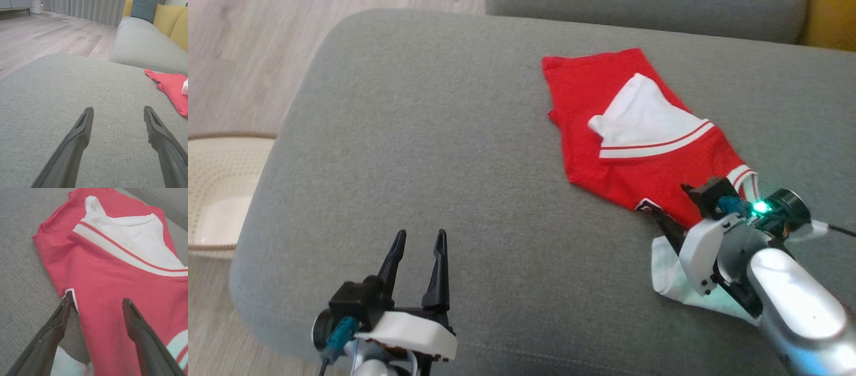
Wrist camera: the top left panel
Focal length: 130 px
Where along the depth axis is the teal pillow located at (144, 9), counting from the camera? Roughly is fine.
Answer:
226 centimeters, roughly.
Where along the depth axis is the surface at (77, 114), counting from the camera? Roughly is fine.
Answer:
23 centimeters, roughly.
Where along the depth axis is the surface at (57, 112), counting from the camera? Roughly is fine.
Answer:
24 centimeters, roughly.
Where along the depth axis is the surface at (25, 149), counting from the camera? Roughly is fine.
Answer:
19 centimeters, roughly.
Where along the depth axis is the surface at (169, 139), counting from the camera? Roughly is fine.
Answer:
6 centimeters, roughly.
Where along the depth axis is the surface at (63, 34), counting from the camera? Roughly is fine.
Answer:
200 centimeters, roughly.
